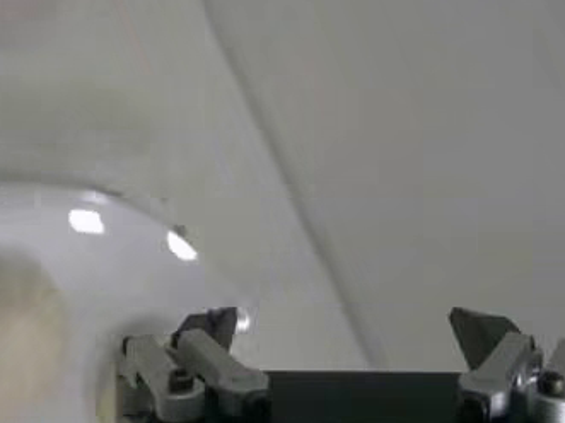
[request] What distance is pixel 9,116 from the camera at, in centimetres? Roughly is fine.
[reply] 37 centimetres
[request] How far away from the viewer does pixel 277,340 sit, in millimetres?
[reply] 451 millimetres
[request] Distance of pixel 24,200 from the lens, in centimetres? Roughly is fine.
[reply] 35 centimetres
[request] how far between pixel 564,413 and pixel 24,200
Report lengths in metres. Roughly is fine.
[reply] 0.31 metres
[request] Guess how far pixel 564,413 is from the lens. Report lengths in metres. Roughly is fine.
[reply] 0.14 metres
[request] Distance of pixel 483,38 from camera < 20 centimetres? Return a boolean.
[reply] False
